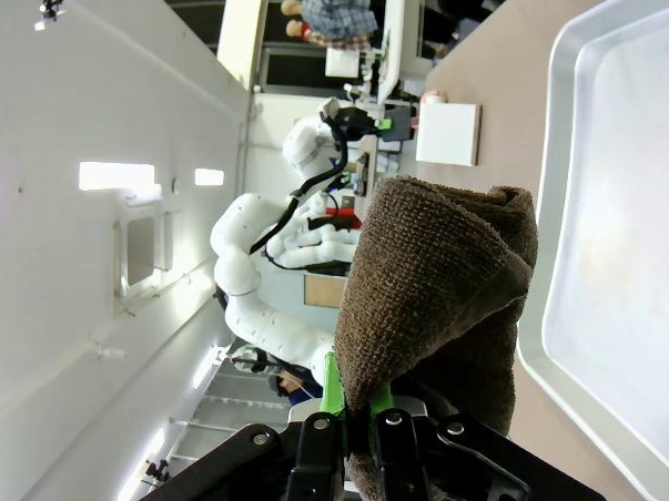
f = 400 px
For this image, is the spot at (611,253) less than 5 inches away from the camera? No.
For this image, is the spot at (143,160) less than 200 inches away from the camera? Yes.
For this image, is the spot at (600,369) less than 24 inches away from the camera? Yes.
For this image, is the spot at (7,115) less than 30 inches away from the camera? No.
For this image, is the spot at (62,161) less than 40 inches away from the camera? No.
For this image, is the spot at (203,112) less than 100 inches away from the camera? No.
